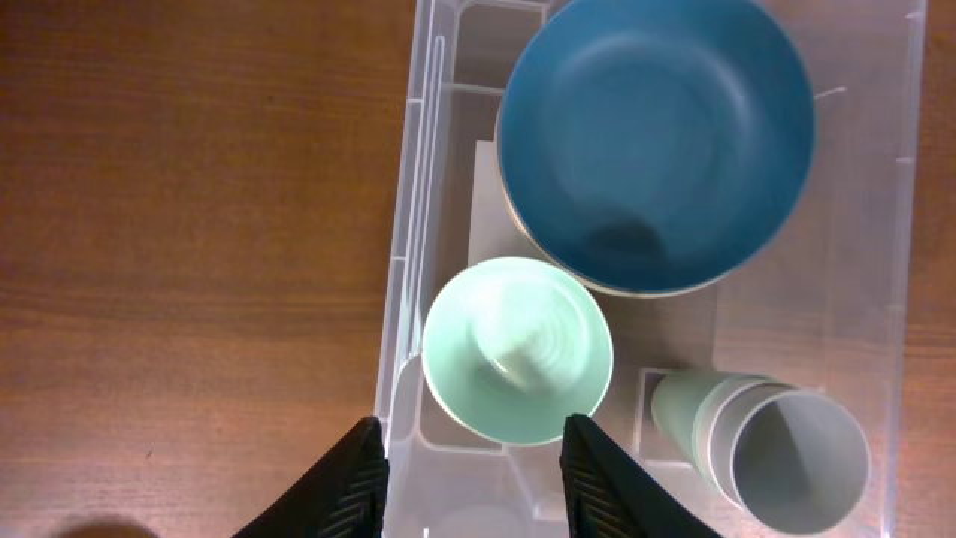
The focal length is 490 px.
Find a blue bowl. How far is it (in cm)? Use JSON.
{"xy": [655, 126], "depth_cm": 35.7}
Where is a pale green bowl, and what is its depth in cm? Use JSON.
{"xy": [516, 341], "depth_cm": 35.9}
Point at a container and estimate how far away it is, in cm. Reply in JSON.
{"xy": [798, 322], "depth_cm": 39.8}
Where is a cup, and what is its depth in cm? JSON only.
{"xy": [771, 440], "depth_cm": 30.5}
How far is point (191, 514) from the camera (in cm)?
36.1
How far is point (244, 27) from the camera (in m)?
0.38
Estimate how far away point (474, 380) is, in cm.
34.5
